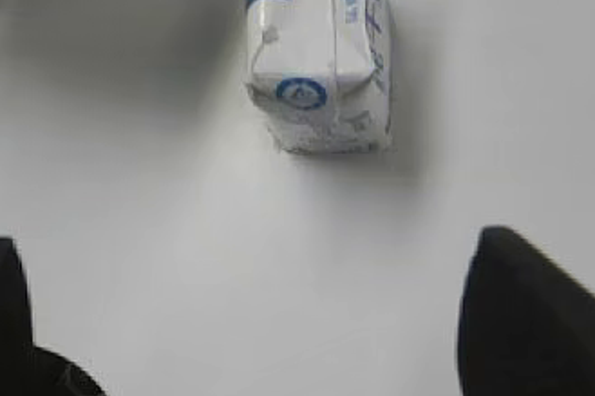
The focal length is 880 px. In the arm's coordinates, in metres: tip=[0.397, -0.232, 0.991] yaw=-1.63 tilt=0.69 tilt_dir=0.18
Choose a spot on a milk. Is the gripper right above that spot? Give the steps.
Milk: at (317, 11)
Where the gripper would land: (341, 322)
Gap right in the picture ≈ 0.002 m
Gap up in the picture ≈ 0.076 m
Picture right, in the arm's axes = (cos(yaw), sin(yaw)) = (cos(-1.63), sin(-1.63)) = (-0.059, -0.998)
Picture up, in the arm's axes = (-sin(yaw), cos(yaw)) = (0.998, -0.059)
Move = gap right × picture right + gap up × picture up = 0.002 × (-0.059, -0.998) + 0.076 × (0.998, -0.059) = (0.076, -0.006) m
Target = tip + move = (0.397, -0.232) + (0.076, -0.006) = (0.473, -0.238) m
Length of the move = √(0.076² + (-0.006)²) = 0.076 m
Lined up (within 0.02 m)? 0.076 ≥ 0.02, so no
